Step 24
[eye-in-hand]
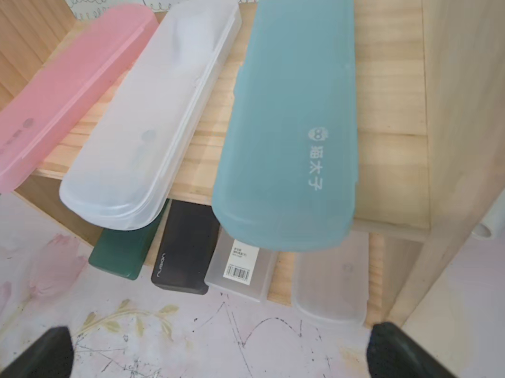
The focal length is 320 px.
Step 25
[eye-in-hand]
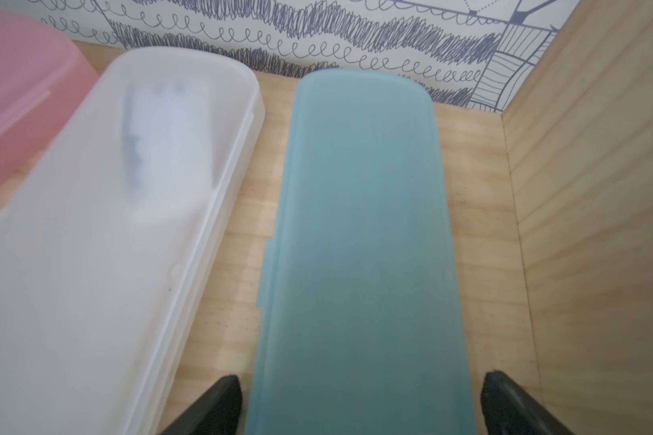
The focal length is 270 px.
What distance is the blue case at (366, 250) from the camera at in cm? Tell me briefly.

Close to 11.1cm.

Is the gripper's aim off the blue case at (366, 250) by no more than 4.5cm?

yep

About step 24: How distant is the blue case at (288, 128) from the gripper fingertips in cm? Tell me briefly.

Estimated at 11.9cm.

